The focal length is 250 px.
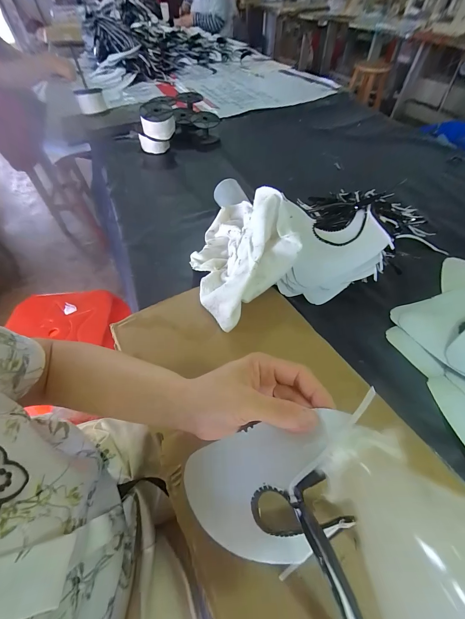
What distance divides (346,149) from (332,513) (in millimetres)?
1097

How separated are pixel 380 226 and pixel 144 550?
587 millimetres

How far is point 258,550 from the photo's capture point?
0.233 meters

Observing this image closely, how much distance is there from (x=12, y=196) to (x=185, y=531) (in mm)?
2695

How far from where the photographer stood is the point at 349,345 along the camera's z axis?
404 mm

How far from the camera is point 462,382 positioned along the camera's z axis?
1.176 ft

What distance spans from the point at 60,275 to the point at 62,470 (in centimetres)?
170.6

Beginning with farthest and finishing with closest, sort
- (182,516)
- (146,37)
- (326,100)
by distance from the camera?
(146,37) → (326,100) → (182,516)

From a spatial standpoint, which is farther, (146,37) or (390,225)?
(146,37)

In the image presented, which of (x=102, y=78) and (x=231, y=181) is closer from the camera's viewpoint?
(x=231, y=181)

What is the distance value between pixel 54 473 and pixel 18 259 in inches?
74.73

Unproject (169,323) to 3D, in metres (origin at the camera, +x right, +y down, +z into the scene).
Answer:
(-0.104, 0.024, 0.412)

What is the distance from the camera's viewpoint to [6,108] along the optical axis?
110.1cm

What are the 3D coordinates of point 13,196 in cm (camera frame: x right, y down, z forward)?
(-175.2, -91.0, 199.5)

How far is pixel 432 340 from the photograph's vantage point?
40.0 cm

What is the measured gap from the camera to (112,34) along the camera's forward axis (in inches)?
55.09

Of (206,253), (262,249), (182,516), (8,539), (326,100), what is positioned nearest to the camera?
(8,539)

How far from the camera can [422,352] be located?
39.4 cm

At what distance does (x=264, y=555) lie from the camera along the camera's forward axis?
0.773ft

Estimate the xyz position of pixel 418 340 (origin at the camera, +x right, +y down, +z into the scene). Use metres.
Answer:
(0.303, 0.050, 0.406)

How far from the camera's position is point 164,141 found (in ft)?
2.461

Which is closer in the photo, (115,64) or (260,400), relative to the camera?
(260,400)

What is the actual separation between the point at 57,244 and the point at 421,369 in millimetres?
2166
